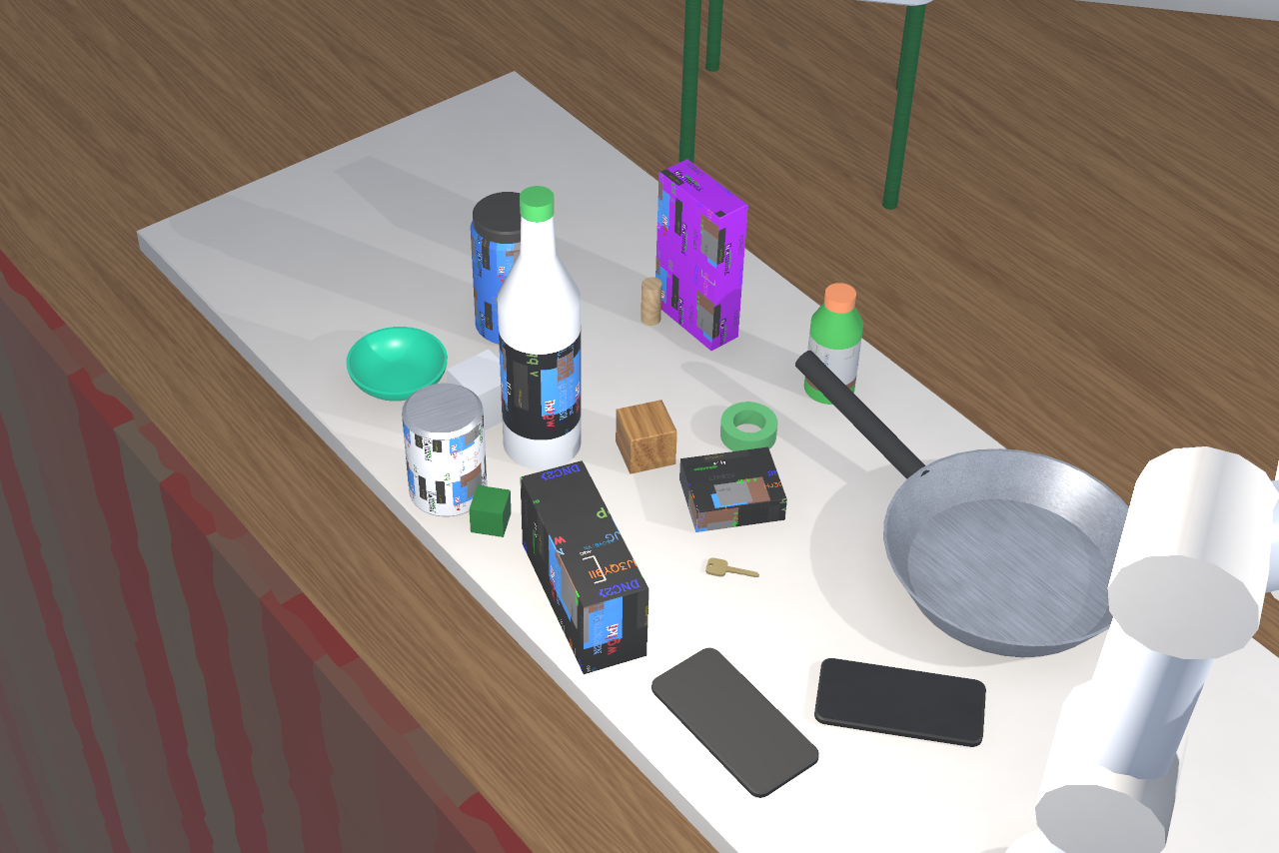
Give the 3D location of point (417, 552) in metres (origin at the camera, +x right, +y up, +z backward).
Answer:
(-0.336, -0.191, -2.924)

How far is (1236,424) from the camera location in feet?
10.369

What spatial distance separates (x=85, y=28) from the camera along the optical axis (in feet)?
12.861

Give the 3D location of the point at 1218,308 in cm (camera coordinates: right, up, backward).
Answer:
(100.8, 20.6, -336.8)

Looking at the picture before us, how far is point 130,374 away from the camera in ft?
10.477

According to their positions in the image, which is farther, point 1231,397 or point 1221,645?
point 1231,397

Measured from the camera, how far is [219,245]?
209.6cm

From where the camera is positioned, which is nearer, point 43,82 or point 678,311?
point 678,311

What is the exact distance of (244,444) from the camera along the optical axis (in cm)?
308.1

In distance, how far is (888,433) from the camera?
1832 millimetres

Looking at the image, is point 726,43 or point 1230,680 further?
point 726,43

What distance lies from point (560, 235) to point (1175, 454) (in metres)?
1.010

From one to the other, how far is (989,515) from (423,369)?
582 millimetres

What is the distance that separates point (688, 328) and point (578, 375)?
0.229m

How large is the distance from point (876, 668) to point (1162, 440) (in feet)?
5.211

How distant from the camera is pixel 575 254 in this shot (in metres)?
2.097

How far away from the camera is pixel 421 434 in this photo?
1743 millimetres

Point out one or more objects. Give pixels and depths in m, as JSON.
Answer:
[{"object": "pan", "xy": [994, 538], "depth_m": 1.805}, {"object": "box", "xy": [700, 253], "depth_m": 1.922}]
